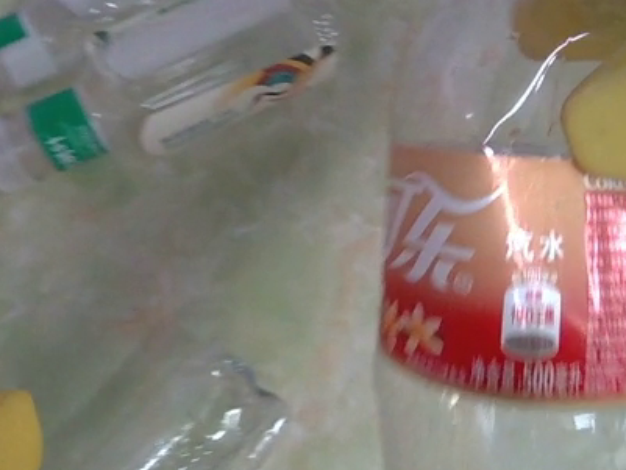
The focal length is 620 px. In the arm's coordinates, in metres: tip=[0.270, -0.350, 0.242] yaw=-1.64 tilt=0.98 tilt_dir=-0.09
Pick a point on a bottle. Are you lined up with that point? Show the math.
Bottle: at (533, 274)
Spot straight below the gripper: (320, 466)
Offset right in the image ≈ 0.035 m
Offset up in the image ≈ 0.020 m
Image right, in the arm's axes = (cos(yaw), sin(yaw)) = (cos(-1.64), sin(-1.64)) = (-0.069, -0.998)
Image up, in the arm's axes = (-sin(yaw), cos(yaw)) = (0.998, -0.069)
Move = offset right × image right + offset up × image up = 0.035 × (-0.069, -0.998) + 0.020 × (0.998, -0.069) = (0.018, -0.036) m
Goal = tip + move = (0.270, -0.350) + (0.018, -0.036) = (0.288, -0.386) m
Length of the move = √(0.018² + (-0.036)²) = 0.040 m
Lined up (within 0.02 m)? 0.040 ≥ 0.02, so no
